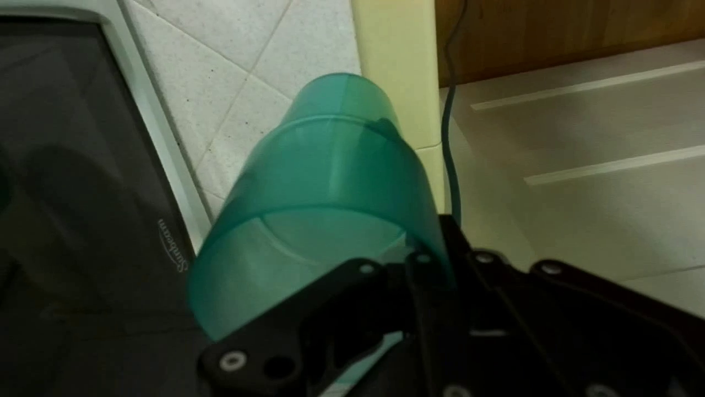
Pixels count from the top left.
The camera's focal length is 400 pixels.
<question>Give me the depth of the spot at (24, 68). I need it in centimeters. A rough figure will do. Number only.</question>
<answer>18</answer>
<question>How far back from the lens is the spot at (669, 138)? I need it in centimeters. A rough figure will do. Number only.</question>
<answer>81</answer>
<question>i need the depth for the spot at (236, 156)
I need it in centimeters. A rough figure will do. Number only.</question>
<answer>32</answer>
